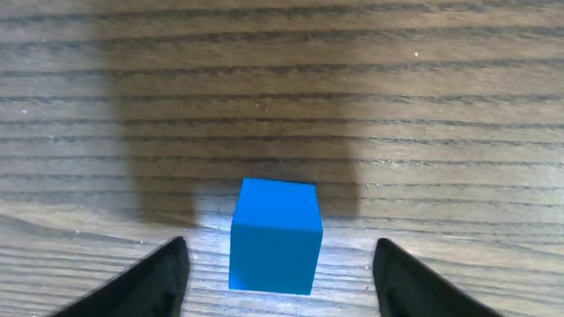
Operator: From this vantage point, how far off is the blue cube near column 275, row 233? Round it. Write numbers in words.
Robot: Eight centimetres.
Operator: quick q: the point at column 433, row 181 under 20 centimetres from the cam? Write 1 for yes and 0 for no.
Robot: 1
Operator: Is the point at column 73, row 76 more in the foreground than the point at column 208, row 234? Write 1 for yes and 0 for no.
Robot: 1
Operator: How far is the point at column 77, row 293 from where the picture was taken? Round it. Write numbers in words.
Robot: Thirteen centimetres.
